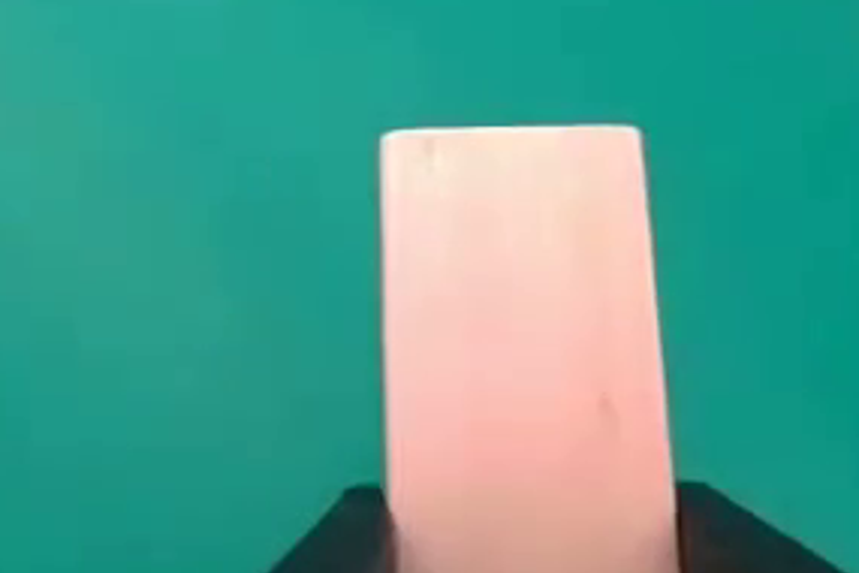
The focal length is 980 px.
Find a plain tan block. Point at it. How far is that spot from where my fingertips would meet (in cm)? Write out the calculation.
Where the fingertips would meet: pixel (511, 522), depth ≈ 10.9 cm
Plain tan block: pixel (531, 502), depth ≈ 9.5 cm
Ahead = object depth − fingertip depth = 9.5 − 10.9 = -1.4 cm
Right of the fingertips ≈ 0.1 cm
Down from the fingertips ≈ -0.4 cm
Total distance = √(ahead² + right² + down²) = √((-1.4)² + 0.1² + (-0.4)²) = 1.5 cm
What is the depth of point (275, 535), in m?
0.169
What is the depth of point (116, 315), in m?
0.180
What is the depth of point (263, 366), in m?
0.176
